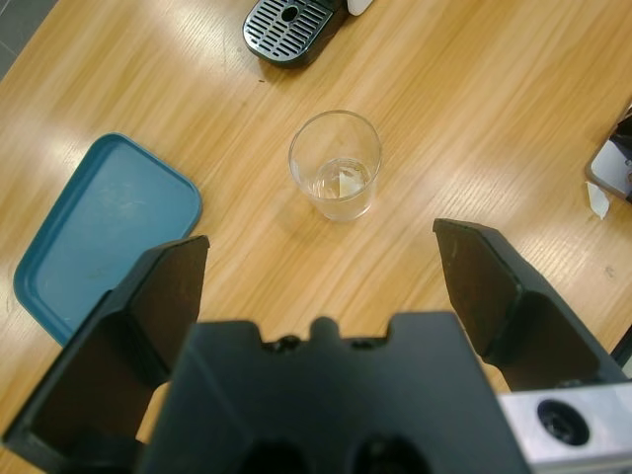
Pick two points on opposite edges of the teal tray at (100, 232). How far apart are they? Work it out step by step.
Actual size ≈ 24.7 cm
Edge pixels: (23, 306), (166, 163)
Apparent size = √((166 - 23)² + (306 - 163)²) = 202 px
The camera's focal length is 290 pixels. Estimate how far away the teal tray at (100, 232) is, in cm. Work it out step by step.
Depth = focal length · actual size / apparent size = 290 · 24.7 / 202 = 35.5 cm
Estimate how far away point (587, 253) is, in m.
0.261
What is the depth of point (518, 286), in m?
0.073
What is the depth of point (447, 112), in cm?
29.3
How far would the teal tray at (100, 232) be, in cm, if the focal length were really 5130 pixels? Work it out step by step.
Depth = focal length · actual size / apparent size = 5130 · 24.7 / 202 = 627.3 cm
